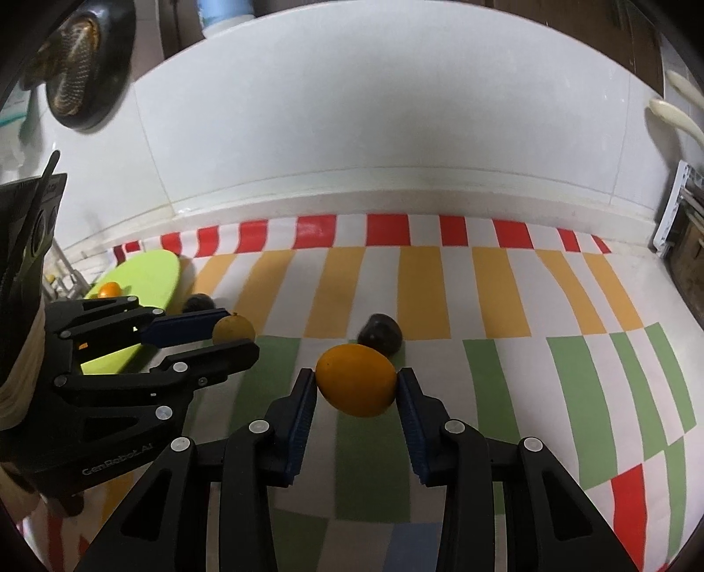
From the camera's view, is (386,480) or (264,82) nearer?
(386,480)

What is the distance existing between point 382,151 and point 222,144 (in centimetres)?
17.1

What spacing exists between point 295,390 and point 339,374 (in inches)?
0.76

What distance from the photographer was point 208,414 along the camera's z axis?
0.482ft

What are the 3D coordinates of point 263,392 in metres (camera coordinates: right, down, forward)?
(-0.058, 0.057, 0.158)

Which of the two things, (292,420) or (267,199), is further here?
(267,199)

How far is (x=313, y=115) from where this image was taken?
8.26 inches

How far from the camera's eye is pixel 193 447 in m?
0.06

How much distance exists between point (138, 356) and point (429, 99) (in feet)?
1.15

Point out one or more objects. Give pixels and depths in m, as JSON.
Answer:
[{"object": "striped cloth", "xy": [506, 352], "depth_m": 0.159}, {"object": "orange", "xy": [356, 386], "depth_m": 0.105}]

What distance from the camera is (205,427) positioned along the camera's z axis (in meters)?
0.14

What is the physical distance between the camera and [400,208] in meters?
0.26

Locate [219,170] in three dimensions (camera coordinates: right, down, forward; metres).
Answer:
(-0.155, -0.150, 0.251)

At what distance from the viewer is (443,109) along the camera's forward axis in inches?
7.70

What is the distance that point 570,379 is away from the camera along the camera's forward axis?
0.14 m

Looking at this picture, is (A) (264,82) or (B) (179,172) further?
(B) (179,172)

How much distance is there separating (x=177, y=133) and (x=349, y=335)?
0.29 meters

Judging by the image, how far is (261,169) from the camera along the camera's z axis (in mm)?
253
